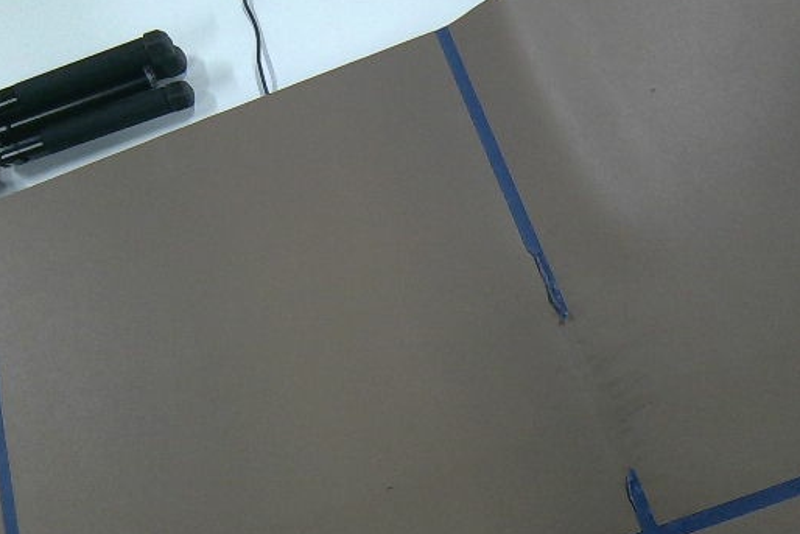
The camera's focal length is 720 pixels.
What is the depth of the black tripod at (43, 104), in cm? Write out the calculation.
Real span ≈ 6.8 cm
Edge pixels: (31, 78), (63, 148)
Apparent span = √((63 - 31)² + (148 - 78)²) = 77 px
Distance from the camera = focal length · real span / apparent span = 720 · 6.8 / 77 = 63.6 cm
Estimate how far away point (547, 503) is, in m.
0.451
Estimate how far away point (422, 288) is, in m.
0.502
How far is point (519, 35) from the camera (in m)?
0.543
